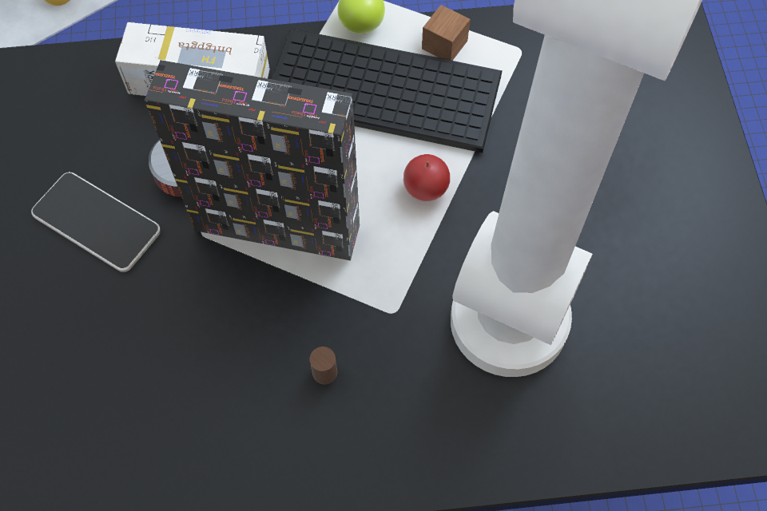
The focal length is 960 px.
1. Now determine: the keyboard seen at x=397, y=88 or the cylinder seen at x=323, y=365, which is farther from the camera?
the keyboard
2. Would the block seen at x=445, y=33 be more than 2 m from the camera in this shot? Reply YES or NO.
NO
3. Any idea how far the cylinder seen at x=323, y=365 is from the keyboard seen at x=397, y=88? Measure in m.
0.413 m
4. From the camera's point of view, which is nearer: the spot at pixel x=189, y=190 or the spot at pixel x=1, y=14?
the spot at pixel x=189, y=190
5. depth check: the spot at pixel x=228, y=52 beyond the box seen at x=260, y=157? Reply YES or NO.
YES
